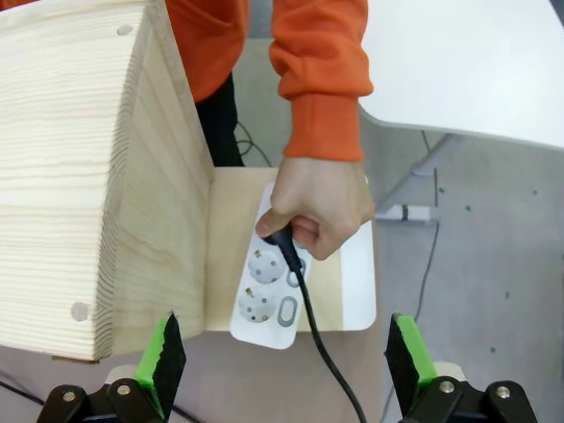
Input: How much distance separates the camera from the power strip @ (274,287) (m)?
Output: 0.387m
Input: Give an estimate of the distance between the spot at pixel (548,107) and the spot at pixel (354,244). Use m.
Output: 0.535m
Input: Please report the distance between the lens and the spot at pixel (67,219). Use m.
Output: 0.143m
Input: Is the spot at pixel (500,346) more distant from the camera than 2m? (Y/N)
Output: N
